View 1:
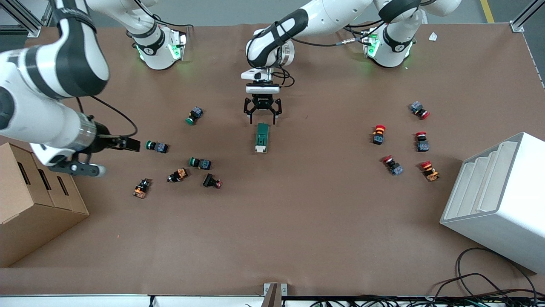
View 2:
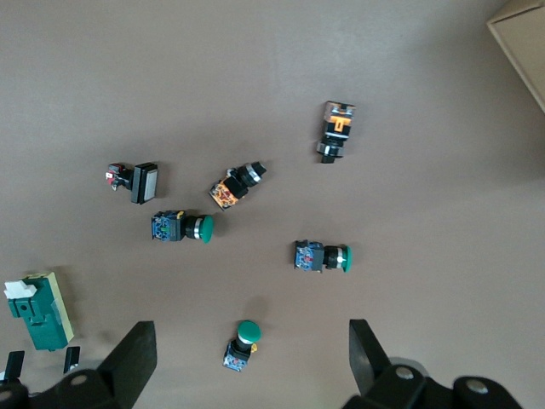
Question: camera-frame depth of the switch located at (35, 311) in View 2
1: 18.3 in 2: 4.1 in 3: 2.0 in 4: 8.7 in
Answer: 1

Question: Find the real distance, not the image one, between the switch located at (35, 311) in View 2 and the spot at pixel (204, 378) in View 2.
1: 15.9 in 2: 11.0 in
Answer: 2

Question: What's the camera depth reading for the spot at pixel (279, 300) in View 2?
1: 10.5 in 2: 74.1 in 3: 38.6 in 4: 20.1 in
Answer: 4

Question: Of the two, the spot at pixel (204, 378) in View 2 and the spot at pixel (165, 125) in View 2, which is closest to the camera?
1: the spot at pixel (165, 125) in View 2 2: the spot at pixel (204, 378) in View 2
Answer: 1

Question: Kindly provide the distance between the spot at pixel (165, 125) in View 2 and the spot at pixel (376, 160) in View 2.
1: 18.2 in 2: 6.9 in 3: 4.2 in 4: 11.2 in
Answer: 4

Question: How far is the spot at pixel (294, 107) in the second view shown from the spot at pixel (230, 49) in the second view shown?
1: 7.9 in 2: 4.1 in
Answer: 2

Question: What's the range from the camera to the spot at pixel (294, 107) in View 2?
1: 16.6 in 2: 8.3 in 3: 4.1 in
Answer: 1

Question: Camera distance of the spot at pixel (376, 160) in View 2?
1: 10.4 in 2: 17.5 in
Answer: 2

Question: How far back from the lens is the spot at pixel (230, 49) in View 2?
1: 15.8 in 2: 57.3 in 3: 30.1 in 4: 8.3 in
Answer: 1

